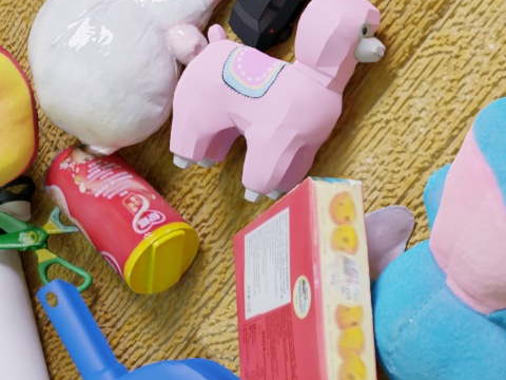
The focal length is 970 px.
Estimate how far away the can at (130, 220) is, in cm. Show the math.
Endpoints: (58, 153), (180, 278)
Actual size ≈ 13.8 cm
Size in pixels = √((180 − 58)² + (278 − 153)²) = 175 px
Depth = focal length × actual size ÷ size in pixels = 970 × 13.8 ÷ 175 = 76.5 cm
